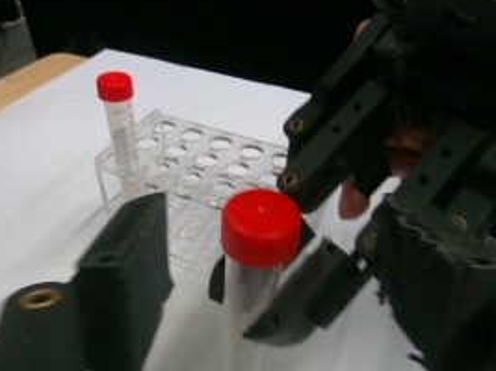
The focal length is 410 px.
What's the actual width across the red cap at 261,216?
approx. 20 millimeters

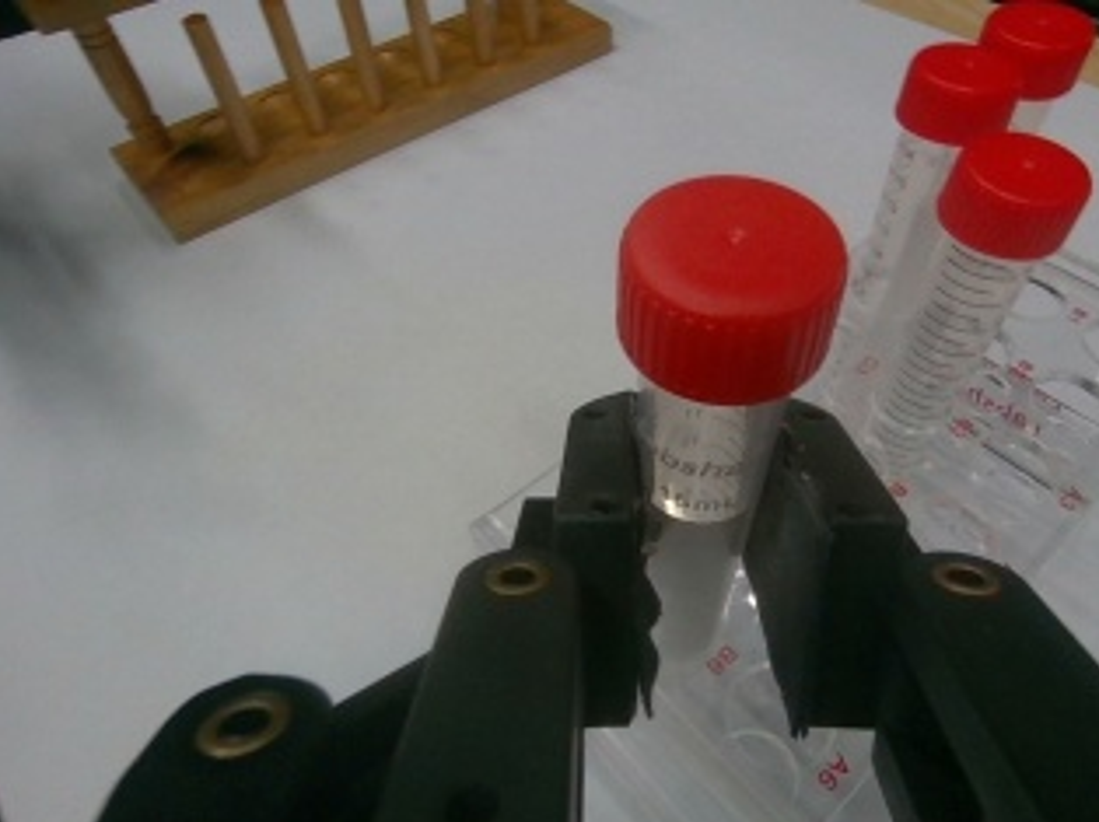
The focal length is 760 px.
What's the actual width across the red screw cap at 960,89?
approx. 19 millimeters

